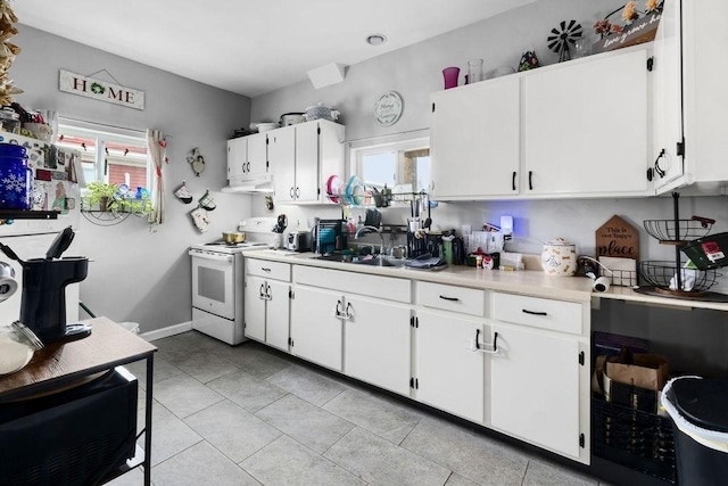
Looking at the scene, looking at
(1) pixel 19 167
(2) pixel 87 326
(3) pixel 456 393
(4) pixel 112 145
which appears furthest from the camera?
(4) pixel 112 145

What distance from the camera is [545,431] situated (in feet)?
5.89

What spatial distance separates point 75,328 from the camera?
134cm

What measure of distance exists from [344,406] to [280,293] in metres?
1.10

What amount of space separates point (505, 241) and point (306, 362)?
1.90 meters

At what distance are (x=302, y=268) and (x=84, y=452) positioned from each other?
1870 mm

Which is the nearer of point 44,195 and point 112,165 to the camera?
point 44,195

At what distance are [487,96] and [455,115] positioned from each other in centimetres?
23

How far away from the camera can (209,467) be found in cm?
179

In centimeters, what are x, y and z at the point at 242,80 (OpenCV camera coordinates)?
(-130, -175, 379)

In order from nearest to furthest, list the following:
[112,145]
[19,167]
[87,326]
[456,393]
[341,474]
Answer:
[19,167] → [87,326] → [341,474] → [456,393] → [112,145]

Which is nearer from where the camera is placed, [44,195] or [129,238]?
[44,195]

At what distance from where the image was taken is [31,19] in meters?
2.67

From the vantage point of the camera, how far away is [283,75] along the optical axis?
12.0 feet

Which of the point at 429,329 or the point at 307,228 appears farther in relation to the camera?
the point at 307,228

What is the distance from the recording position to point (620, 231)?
210cm

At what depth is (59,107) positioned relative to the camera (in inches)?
115

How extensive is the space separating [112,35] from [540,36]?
3.32m

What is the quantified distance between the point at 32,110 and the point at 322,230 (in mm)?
2430

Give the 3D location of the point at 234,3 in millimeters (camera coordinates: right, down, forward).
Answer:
(-897, -1660, 2451)

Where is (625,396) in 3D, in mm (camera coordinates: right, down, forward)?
(1249, 735, 1688)

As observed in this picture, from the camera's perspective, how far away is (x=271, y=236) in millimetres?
4098

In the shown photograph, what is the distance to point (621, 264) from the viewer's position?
202 centimetres
